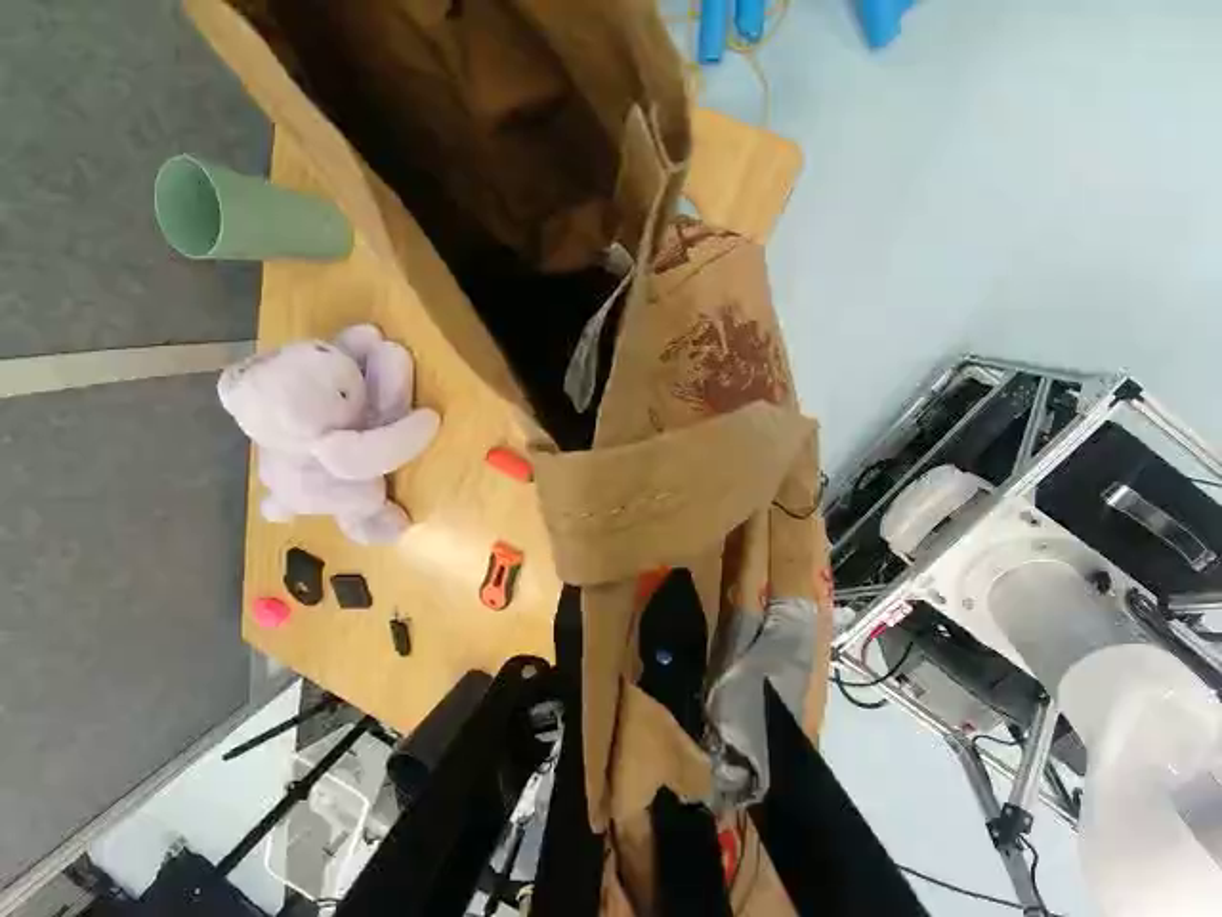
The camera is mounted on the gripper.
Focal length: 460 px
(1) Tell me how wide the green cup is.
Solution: 8.3 centimetres
